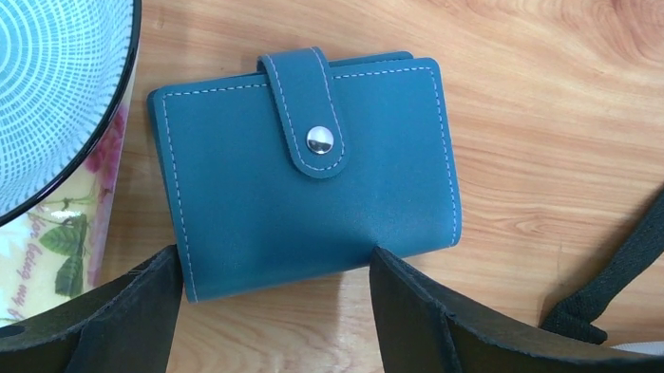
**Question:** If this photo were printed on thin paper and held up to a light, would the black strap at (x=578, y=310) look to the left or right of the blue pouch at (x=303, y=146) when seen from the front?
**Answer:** Right

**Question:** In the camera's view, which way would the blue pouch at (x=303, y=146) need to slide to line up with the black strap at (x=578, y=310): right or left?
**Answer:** Right

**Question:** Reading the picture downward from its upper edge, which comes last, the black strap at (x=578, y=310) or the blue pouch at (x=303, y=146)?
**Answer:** The black strap

